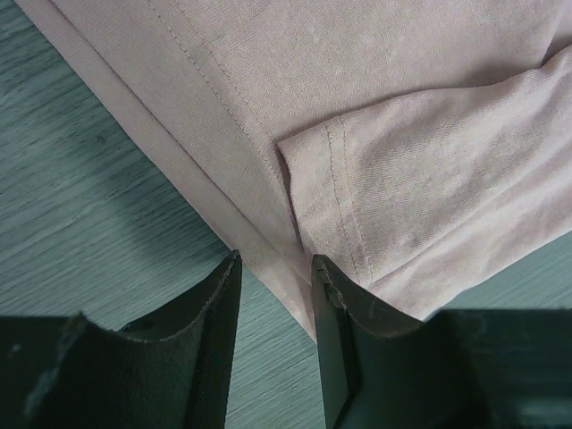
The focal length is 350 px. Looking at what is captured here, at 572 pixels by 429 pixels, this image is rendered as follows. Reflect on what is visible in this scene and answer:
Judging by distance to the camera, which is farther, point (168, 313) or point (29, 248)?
point (29, 248)

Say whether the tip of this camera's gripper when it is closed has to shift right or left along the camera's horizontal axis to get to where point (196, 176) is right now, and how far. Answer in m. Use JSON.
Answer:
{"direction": "left", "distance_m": 0.030}

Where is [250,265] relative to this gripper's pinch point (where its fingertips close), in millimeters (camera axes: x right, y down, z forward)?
(-13, 4, 8)

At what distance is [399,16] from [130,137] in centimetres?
10.3

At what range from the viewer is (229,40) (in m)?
0.111

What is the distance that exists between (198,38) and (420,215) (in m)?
0.118

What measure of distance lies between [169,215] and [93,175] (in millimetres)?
29

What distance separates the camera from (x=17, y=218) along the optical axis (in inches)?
4.53

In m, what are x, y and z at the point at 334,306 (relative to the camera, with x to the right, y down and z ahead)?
(0.012, 0.023, 0.088)

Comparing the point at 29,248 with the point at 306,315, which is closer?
the point at 29,248

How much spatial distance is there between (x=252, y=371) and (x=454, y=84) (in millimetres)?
174

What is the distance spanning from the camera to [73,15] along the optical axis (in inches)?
3.74

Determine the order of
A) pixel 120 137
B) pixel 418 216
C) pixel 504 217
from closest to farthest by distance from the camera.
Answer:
pixel 120 137, pixel 418 216, pixel 504 217

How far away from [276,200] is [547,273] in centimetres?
22.5

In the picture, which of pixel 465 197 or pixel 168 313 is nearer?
pixel 168 313

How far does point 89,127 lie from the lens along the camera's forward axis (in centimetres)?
10.9

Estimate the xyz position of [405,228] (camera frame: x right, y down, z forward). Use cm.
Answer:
(5.5, 0.6, 16.3)

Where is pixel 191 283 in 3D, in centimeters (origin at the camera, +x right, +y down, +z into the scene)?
(-4.1, 2.9, 15.2)

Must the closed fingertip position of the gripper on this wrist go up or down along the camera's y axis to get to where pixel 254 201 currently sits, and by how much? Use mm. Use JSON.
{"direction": "up", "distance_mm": 24}

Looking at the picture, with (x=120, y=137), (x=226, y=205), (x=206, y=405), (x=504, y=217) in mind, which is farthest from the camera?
(x=504, y=217)

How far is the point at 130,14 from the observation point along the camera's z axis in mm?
99

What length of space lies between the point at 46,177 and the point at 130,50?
49 mm

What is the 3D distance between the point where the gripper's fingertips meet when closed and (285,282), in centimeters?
2.2

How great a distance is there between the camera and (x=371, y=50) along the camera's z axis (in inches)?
5.01

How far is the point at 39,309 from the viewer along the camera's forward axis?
13.4 cm

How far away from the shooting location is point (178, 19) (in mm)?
103

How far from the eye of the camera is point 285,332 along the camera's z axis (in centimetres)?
18.7
